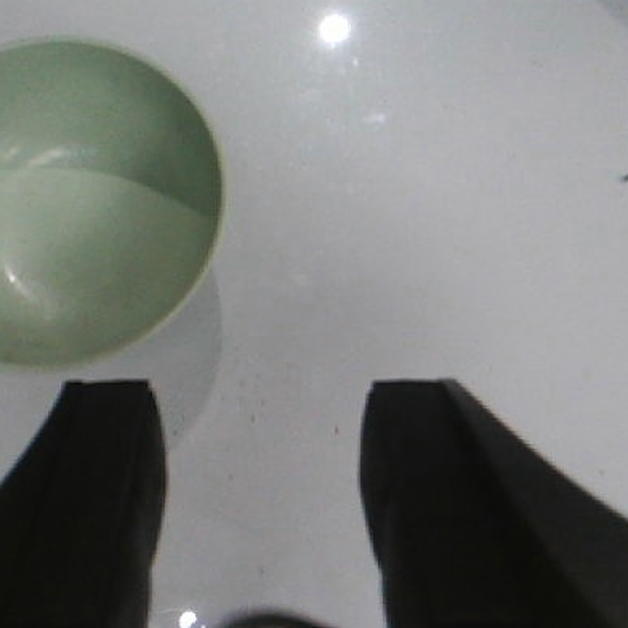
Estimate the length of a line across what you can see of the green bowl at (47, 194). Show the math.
Real size: about 12.4 cm
Opposite edges: (46, 40), (46, 364)
Size in the image = 364 - 40 = 324 px
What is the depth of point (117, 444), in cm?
9.5
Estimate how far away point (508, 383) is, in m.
0.324
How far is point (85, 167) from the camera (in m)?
0.346
